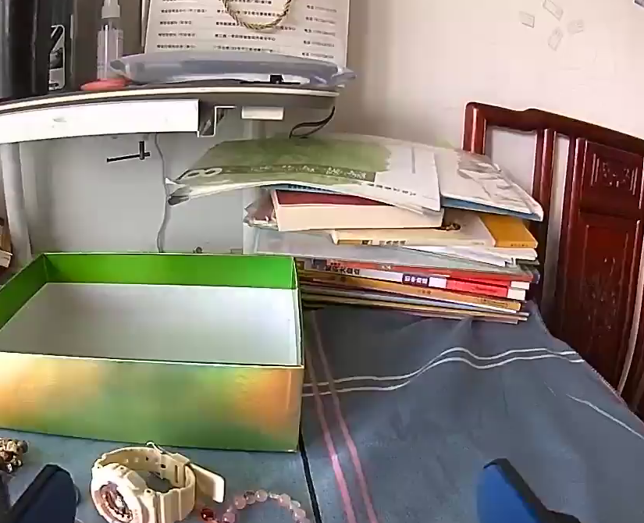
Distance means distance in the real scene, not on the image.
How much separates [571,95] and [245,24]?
57.6cm

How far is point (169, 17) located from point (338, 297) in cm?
39.0

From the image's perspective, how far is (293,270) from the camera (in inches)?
18.45

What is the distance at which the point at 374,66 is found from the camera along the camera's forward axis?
687 millimetres

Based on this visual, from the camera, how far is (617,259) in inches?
32.26

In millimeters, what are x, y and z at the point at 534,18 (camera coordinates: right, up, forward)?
(364, 423, 689)

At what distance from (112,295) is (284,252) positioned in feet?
0.622

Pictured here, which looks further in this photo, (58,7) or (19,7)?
(58,7)

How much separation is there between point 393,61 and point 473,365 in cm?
47.6

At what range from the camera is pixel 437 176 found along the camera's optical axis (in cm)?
49.4

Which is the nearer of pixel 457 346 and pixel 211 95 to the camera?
pixel 211 95

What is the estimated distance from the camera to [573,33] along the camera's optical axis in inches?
27.72

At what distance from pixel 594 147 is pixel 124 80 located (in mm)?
757

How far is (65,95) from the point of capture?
1.236ft

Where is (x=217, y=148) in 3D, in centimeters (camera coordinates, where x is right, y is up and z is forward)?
(-12.4, 13.9, 56.6)

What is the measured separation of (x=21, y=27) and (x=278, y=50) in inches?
11.59

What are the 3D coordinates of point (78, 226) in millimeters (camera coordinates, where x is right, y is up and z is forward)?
(-378, 64, 687)

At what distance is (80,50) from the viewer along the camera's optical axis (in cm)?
48.3

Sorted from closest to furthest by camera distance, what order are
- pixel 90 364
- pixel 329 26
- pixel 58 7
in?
pixel 90 364, pixel 58 7, pixel 329 26

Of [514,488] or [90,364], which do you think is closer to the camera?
[514,488]

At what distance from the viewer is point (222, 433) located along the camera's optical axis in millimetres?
310

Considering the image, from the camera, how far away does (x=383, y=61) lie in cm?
68.5

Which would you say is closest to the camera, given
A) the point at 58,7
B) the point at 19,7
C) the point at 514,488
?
the point at 514,488
